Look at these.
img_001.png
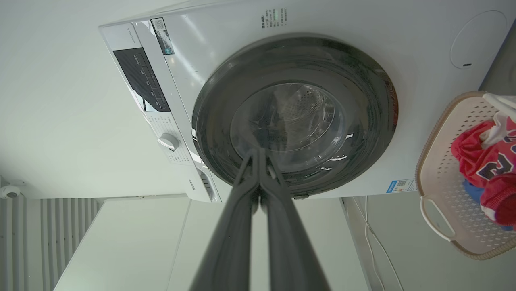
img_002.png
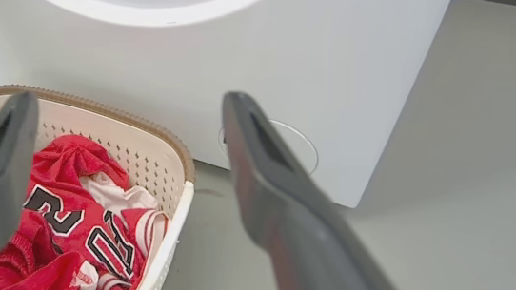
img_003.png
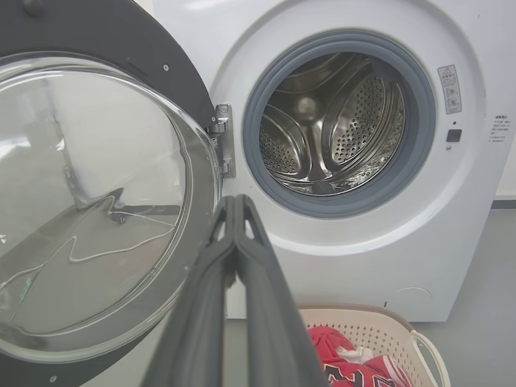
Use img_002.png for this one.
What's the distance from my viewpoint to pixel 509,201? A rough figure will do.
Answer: Roughly 700 millimetres
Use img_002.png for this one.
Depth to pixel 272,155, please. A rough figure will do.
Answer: Roughly 101 millimetres
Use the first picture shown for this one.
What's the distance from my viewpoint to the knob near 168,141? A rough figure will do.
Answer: Roughly 547 millimetres
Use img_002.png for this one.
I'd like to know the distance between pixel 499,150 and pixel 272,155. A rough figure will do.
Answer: Roughly 730 millimetres
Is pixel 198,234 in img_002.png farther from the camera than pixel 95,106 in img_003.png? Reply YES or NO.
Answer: YES
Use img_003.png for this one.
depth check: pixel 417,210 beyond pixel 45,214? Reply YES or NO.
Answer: YES
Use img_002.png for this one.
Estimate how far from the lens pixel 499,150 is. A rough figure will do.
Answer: Roughly 758 millimetres
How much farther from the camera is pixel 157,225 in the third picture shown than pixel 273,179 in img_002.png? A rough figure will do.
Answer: 274 millimetres
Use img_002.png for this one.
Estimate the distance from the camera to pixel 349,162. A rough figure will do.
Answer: Roughly 565 millimetres
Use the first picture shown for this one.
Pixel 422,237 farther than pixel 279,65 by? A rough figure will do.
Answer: Roughly 355 millimetres
